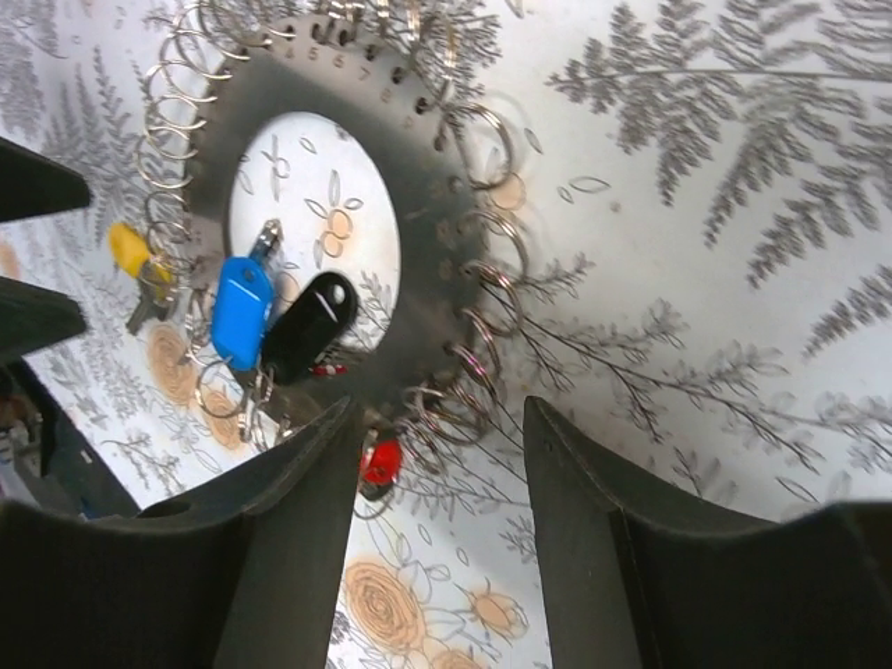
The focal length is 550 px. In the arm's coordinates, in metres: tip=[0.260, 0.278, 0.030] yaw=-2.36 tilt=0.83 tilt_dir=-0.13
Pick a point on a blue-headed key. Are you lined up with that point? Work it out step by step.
Blue-headed key: pixel (245, 291)
Going straight down, the gripper lands at: (472, 394)
Gap right in the picture ≈ -0.086 m
Gap up in the picture ≈ 0.024 m
Picture right, in the arm's axes = (cos(yaw), sin(yaw)) = (cos(-2.36), sin(-2.36)) = (-0.710, -0.704)
Picture up, in the arm's axes = (-sin(yaw), cos(yaw)) = (0.704, -0.710)
Move = gap right × picture right + gap up × picture up = -0.086 × (-0.710, -0.704) + 0.024 × (0.704, -0.710) = (0.078, 0.044) m
Target = tip + move = (0.260, 0.278) + (0.078, 0.044) = (0.338, 0.322) m
Distance to move = √(0.078² + 0.044²) = 0.090 m
Lined up (within 0.02 m)? 0.090 ≥ 0.02, so no
